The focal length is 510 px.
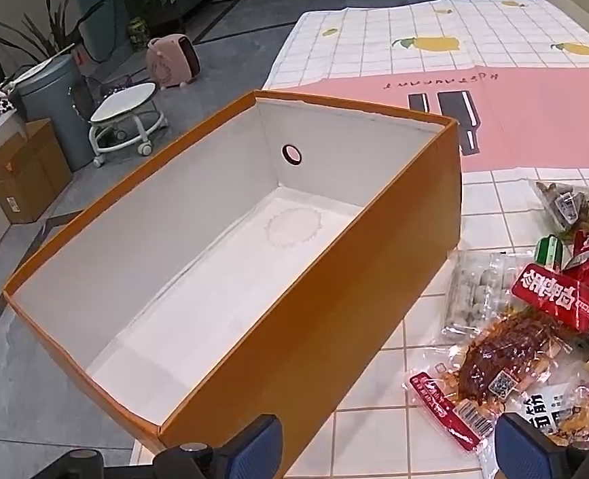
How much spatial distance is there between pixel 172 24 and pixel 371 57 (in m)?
2.649

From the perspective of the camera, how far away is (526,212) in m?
0.435

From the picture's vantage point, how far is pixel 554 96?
60.3 cm

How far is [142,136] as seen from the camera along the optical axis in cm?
167.3

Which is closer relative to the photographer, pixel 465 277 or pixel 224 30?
pixel 465 277

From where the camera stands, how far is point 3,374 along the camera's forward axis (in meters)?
1.049

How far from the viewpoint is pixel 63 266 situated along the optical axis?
372mm

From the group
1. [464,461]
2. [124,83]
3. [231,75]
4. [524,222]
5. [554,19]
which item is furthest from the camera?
[124,83]

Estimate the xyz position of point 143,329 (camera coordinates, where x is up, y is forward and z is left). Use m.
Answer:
(-0.075, 0.431, 0.135)

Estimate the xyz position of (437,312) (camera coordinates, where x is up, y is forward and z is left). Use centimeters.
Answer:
(-5.5, 37.2, -10.8)

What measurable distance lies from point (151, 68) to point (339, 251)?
2147mm

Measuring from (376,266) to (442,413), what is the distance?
103mm

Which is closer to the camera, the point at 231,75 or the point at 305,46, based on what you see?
the point at 305,46

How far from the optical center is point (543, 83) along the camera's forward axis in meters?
0.638

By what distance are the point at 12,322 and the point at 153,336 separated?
100.1cm

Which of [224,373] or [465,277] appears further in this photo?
[465,277]

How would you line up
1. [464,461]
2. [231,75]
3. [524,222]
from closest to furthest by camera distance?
[464,461] → [524,222] → [231,75]

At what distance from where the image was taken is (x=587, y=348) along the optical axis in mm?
287

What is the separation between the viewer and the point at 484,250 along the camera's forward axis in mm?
413

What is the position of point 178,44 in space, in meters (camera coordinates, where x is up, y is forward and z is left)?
(0.838, 2.042, 0.521)

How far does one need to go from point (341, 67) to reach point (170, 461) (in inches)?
31.00

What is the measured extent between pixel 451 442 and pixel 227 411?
146mm

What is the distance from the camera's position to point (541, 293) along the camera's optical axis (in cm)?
32.3
